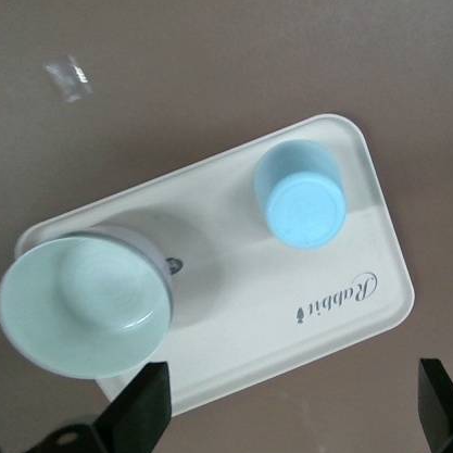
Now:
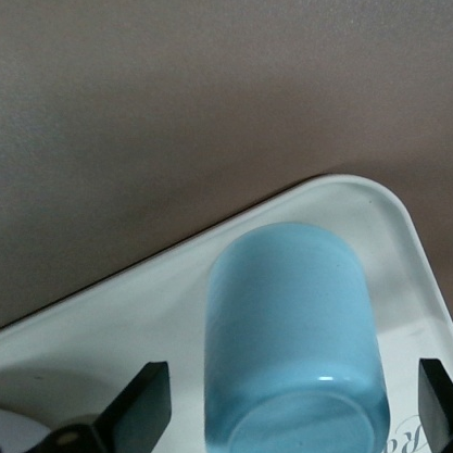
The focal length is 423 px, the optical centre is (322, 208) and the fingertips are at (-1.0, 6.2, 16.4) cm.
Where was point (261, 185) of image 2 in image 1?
[289, 116]
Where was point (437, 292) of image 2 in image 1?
[379, 190]
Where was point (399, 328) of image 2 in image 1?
[357, 212]
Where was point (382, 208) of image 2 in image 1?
[351, 135]
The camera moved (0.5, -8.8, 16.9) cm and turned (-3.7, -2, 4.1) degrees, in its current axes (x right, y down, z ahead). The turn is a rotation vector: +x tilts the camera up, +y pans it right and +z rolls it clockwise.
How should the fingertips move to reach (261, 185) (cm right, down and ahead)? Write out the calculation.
Match in image 1: (289, 116)
Lens distortion: small
Corrected for the turn = (289, 116) rotated by (3.7, 2, -4.1) degrees = (296, 89)
Disparity in y = 89 - 185 = -96 px
Pixels from centre = 89 - 208 = -119 px
Depth = (focal length × move down - pixels from centre × move ahead) / disparity = (423 × (-8.8) - (-119) × 16.9) / (-96) = (-3722.4 - (-2011.1)) / (-96) = -1711.3 / (-96) = 17.8 cm
Right of the camera = (x - centre x) × depth / focal length = (261 - 322) × 17.8 / 423 = -2.6 cm
Down from the camera = (y - centre y) × depth / focal length = (185 - 208) × 17.8 / 423 = -1.0 cm
Offset = (right, down, depth) - fingertips = (-2.6, -1.0, 17.8) - (-1.0, 6.2, 16.4) = (-1.6, -7.2, 1.4) cm
Between the fingers? no
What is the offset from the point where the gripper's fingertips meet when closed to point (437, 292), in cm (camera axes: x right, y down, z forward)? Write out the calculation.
Match in image 1: (379, 190)
Lens distortion: small
Corrected for the turn = (379, 190) rotated by (3.7, 2, -4.1) degrees = (392, 158)
Disparity in y = 158 - 292 = -134 px
Pixels from centre = 158 - 208 = -50 px
Depth = (focal length × move down - pixels from centre × move ahead) / disparity = (423 × (-8.8) - (-50) × 16.9) / (-134) = (-3722.4 - (-845)) / (-134) = -2877.4 / (-134) = 21.5 cm
Right of the camera = (x - centre x) × depth / focal length = (437 - 322) × 21.5 / 423 = 5.8 cm
Down from the camera = (y - centre y) × depth / focal length = (292 - 208) × 21.5 / 423 = 4.3 cm
Offset = (right, down, depth) - fingertips = (5.8, 4.3, 21.5) - (-1.0, 6.2, 16.4) = (6.8, -1.9, 5.1) cm
Between the fingers? no
